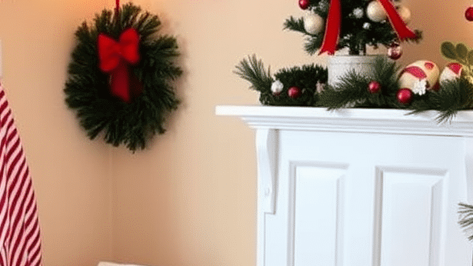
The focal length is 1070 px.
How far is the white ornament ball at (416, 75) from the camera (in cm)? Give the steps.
Edges: (398, 77), (439, 77)
Physical size ≈ 9.0 cm
Size in the image = 439 - 398 = 41 px
Distance from the camera = focal length × physical size / size in the image = 1070 × 9.0 / 41 = 234.9 cm
